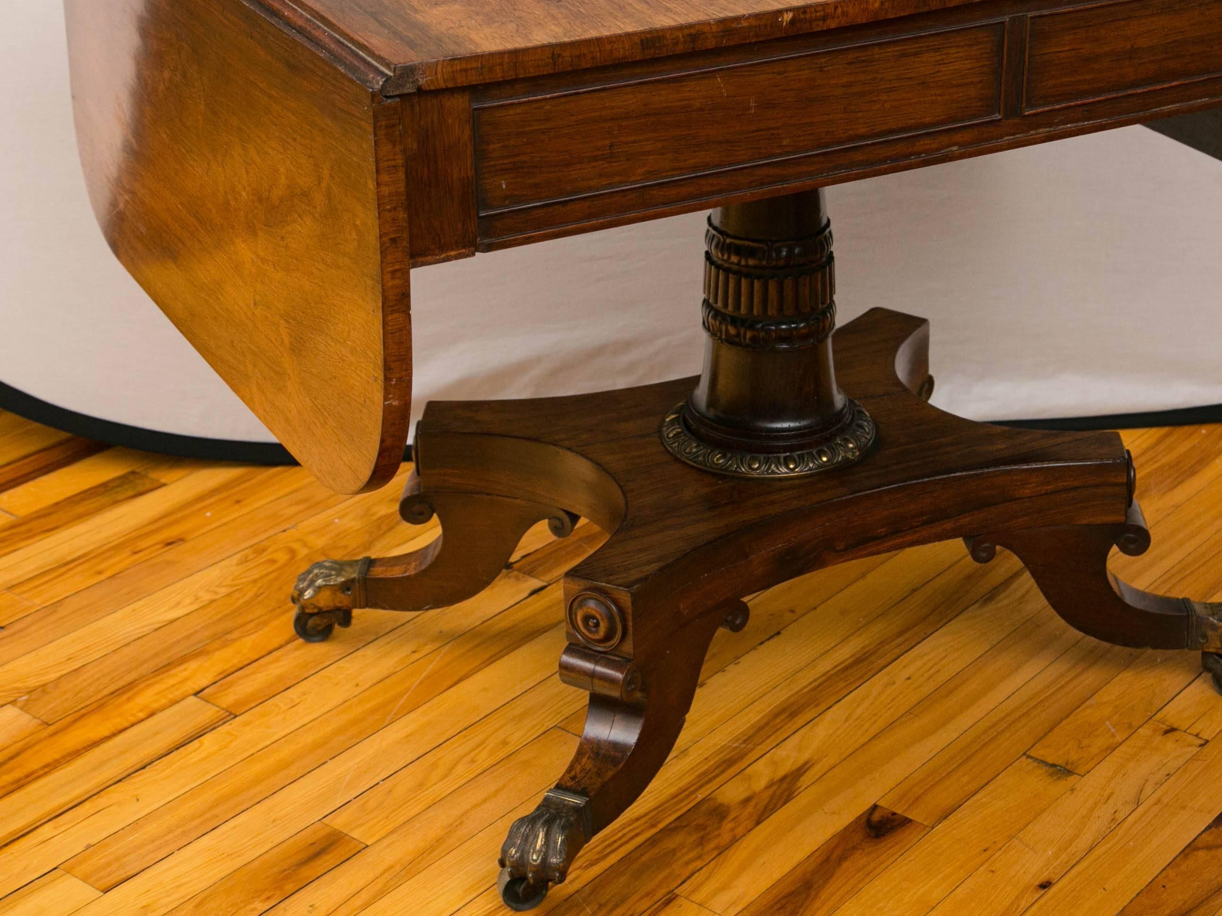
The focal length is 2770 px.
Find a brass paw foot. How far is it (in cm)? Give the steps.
Location: (542, 849)
Edge pixels: (506, 905), (576, 794)
Span in the image = √((576 - 506)² + (905 - 794)²) = 131 px
Actual span ≈ 9.0 cm
Distance from the camera = focal length × actual span / span in the image = 2770 × 9.0 / 131 = 190.3 cm
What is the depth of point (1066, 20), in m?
1.74
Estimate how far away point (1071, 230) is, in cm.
263.3
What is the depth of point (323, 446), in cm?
172.5
